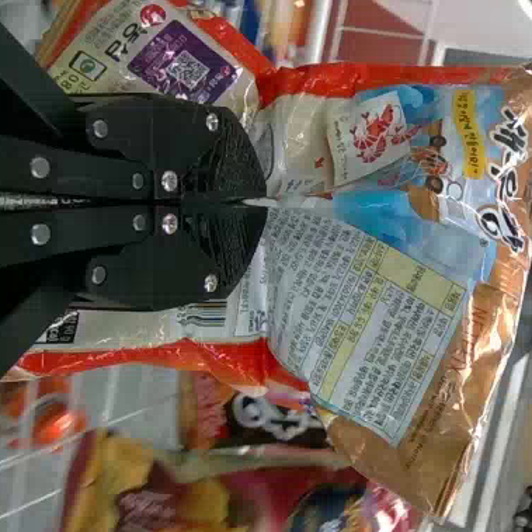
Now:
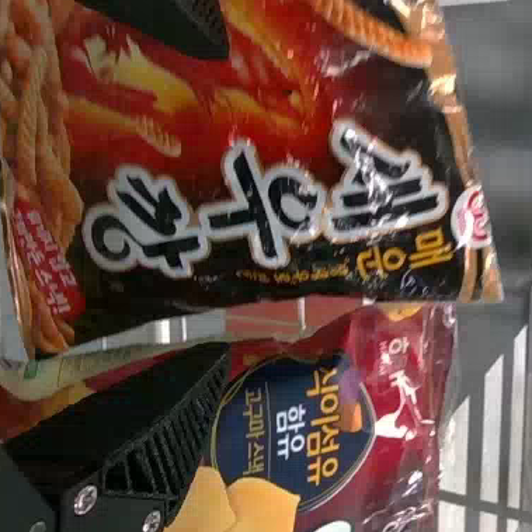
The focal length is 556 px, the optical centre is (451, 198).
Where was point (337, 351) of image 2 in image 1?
[363, 486]
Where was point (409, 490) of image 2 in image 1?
out of view
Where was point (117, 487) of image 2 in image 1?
on the gripper
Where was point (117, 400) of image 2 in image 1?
on the gripper
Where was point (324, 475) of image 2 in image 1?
out of view
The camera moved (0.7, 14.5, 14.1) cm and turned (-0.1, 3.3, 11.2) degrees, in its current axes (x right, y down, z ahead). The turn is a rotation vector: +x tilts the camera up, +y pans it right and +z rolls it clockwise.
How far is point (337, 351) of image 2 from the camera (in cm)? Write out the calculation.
In image 1: (363, 486)
Lens distortion: small
Without the rotation = (363, 486) rotated by (0.1, -3.3, -11.2) degrees = (388, 502)
Disparity in y = 502 - 351 = 151 px
Pixels from centre = 502 - 198 = 304 px
Depth = (focal length · move down - pixels from centre · move ahead) / disparity = (556 · 14.5 - 304 · 14.1) / 151 = (8062 - 4286.4) / 151 = 3775.6 / 151 = 25.0 cm
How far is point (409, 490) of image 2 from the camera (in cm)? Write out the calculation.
In image 1: out of view, so can't triangulate
Depth by eye ≈ 27.2 cm
